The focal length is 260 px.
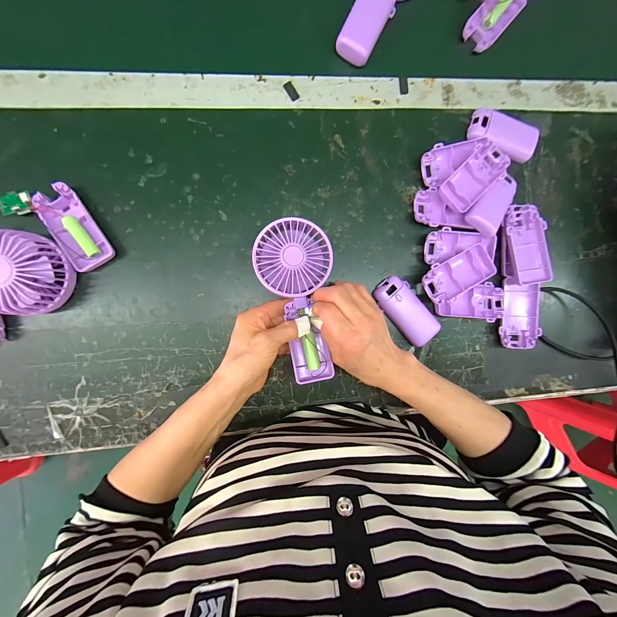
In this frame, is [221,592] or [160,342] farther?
[160,342]

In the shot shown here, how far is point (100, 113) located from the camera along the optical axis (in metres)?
0.305

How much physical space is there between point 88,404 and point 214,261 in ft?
0.741

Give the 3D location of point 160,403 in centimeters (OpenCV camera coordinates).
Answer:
(-18.0, 11.6, 32.1)

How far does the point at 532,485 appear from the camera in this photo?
0.254m

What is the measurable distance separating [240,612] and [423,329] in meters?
0.299

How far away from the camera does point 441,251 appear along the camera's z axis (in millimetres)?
349

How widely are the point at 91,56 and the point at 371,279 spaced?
58.9 centimetres

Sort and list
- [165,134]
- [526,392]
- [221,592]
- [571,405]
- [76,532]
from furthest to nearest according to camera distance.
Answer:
[571,405], [526,392], [165,134], [76,532], [221,592]

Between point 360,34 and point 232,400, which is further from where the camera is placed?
point 360,34

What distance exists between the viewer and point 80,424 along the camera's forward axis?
1.025ft

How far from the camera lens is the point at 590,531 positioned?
0.697 feet

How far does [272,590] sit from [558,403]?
1.304 meters

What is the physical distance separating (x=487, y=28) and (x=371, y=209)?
31.3cm

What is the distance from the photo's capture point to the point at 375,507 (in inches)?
7.74

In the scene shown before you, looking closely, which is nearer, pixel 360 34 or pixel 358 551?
pixel 358 551

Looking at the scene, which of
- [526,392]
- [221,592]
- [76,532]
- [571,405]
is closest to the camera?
[221,592]

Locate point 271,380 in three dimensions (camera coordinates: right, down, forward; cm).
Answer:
(-4.6, 9.1, 33.2)

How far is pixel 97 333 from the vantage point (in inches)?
12.26

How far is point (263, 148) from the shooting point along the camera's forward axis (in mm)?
322

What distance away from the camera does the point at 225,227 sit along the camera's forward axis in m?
0.320

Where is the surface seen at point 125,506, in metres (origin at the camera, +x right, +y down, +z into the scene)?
(-0.178, 0.193, 0.257)

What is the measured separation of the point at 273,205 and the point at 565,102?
43.8cm
